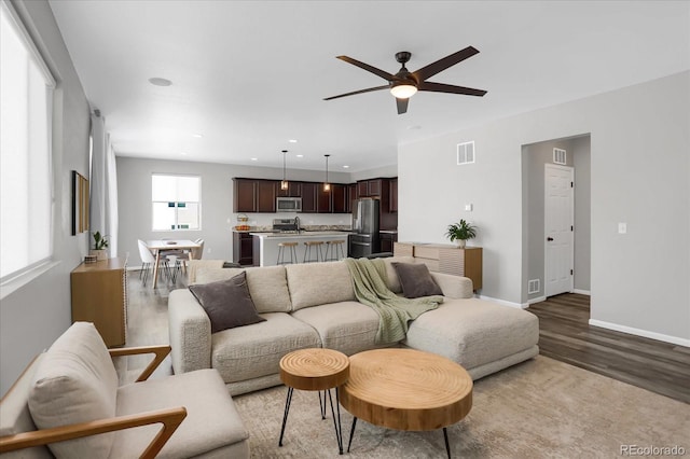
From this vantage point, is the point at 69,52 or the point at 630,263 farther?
the point at 630,263

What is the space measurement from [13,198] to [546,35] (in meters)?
3.83

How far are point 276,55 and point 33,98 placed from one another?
5.95ft

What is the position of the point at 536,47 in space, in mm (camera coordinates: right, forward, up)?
(1622, 3129, 1539)

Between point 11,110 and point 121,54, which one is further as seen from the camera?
point 121,54

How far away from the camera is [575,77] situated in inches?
149

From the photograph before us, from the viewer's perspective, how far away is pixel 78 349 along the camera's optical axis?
5.02 feet

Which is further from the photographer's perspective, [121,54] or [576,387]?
[121,54]

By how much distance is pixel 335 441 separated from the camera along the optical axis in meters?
2.10

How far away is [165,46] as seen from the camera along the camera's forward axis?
10.2ft

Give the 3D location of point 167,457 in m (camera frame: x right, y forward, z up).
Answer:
(-0.66, 1.38, -0.85)

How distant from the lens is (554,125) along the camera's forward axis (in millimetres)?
4660

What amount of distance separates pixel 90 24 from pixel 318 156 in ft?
19.4

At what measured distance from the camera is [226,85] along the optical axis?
4004mm

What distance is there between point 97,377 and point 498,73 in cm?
398

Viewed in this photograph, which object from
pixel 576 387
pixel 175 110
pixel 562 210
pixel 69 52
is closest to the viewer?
pixel 576 387

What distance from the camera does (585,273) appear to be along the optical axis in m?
6.04

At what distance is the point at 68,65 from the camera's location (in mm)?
3258

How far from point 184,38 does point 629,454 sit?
4.04 m

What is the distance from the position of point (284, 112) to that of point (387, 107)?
139 cm

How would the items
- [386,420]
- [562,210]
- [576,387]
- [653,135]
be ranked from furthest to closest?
[562,210]
[653,135]
[576,387]
[386,420]

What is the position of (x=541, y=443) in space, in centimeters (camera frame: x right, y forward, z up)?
(110, 207, -120)

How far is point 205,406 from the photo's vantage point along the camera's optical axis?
1.67 meters
